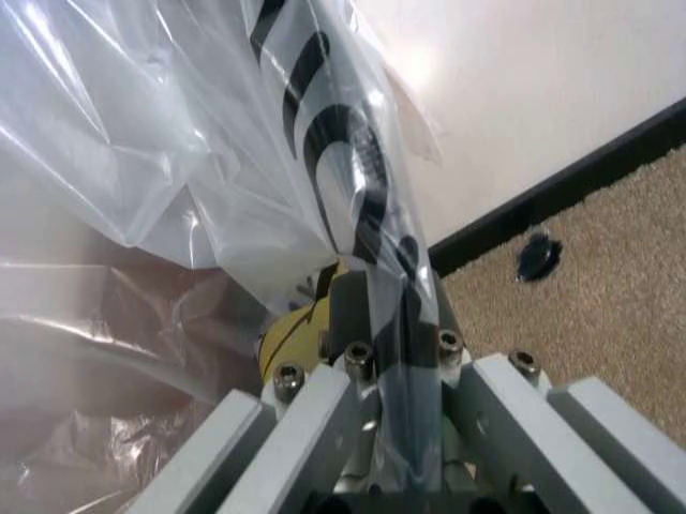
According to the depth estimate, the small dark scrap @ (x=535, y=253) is 44.8 cm from the camera.
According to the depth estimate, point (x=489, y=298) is 46.4 cm from the camera.
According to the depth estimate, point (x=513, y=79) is 36.5 cm from the camera.
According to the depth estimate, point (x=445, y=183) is 43.8 cm from the camera.
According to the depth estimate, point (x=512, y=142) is 40.7 cm from the camera.
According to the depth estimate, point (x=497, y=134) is 40.1 cm from the camera.
